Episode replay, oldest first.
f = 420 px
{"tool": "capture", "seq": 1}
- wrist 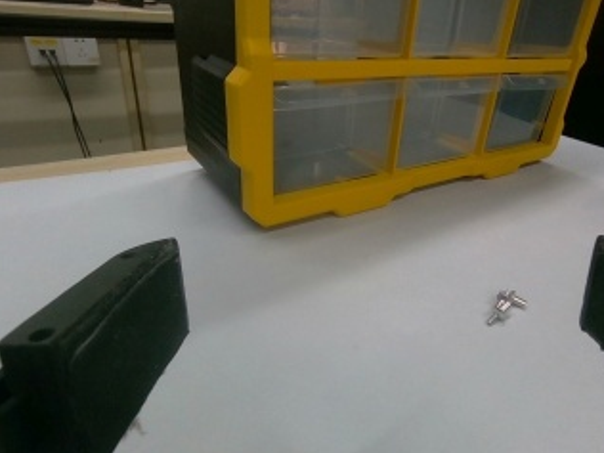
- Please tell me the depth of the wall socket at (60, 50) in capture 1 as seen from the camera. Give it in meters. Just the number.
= 1.187
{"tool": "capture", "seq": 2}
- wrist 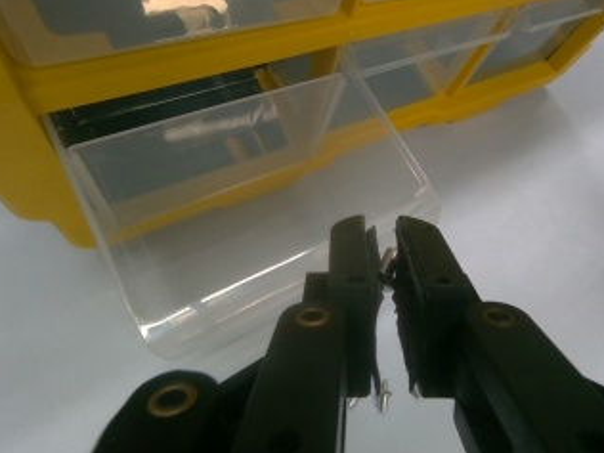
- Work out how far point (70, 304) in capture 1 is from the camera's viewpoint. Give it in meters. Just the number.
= 0.065
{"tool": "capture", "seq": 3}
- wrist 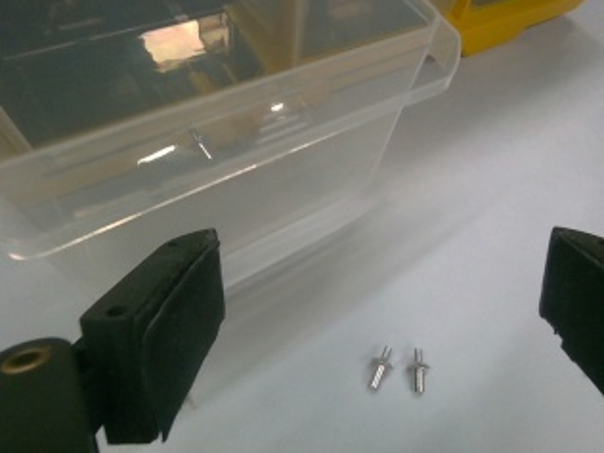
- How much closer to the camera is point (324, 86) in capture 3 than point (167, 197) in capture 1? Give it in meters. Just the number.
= 0.249
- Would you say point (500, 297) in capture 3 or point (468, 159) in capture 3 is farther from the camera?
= point (468, 159) in capture 3
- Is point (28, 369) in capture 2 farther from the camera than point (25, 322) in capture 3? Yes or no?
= Yes.
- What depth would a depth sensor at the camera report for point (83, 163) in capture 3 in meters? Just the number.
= 0.082
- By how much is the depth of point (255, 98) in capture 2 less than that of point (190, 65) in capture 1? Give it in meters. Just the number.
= 0.165
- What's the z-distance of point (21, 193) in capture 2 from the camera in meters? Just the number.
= 0.160
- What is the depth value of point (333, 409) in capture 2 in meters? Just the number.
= 0.054
